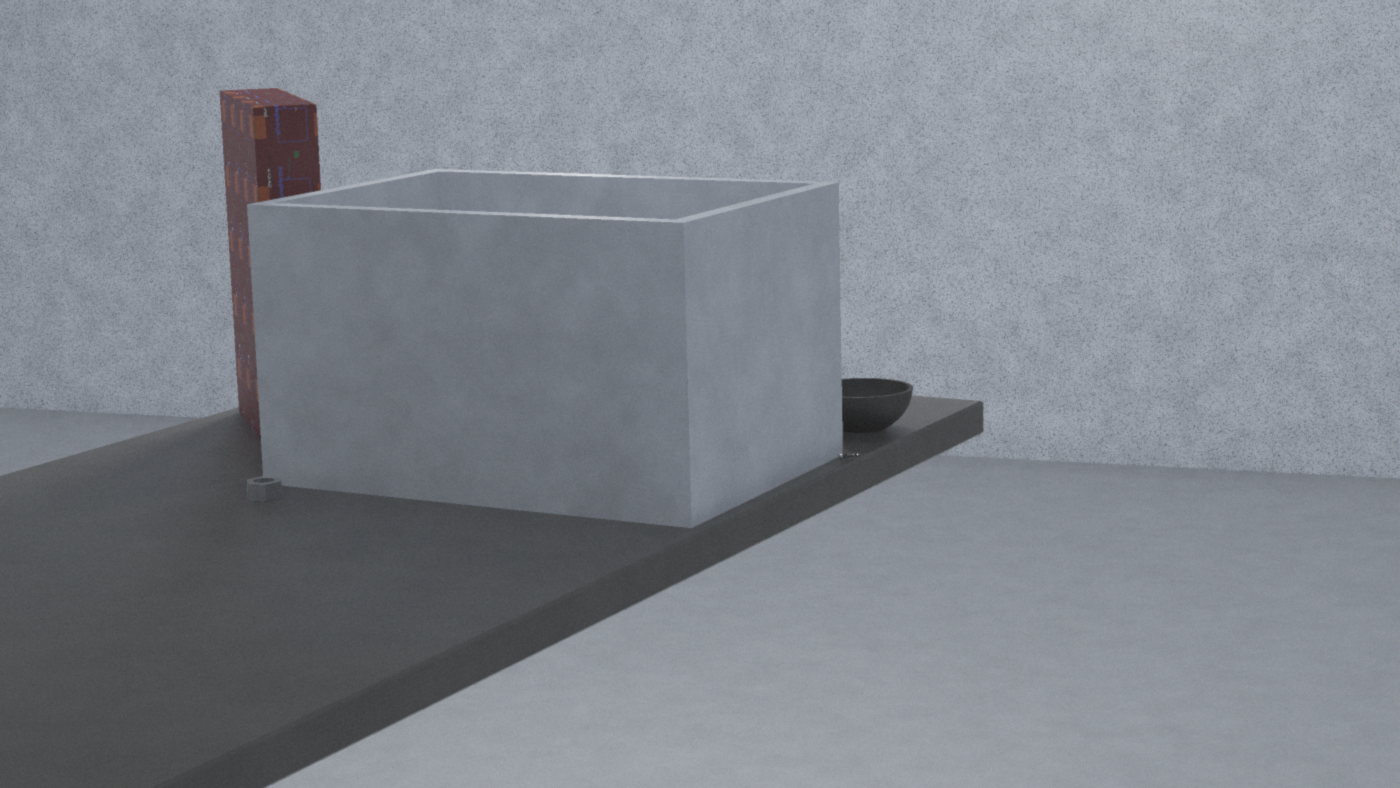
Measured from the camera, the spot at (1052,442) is 520 cm away.
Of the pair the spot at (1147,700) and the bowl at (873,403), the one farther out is the spot at (1147,700).
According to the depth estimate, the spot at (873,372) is 530 cm from the camera.
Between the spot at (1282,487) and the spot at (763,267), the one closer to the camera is the spot at (763,267).
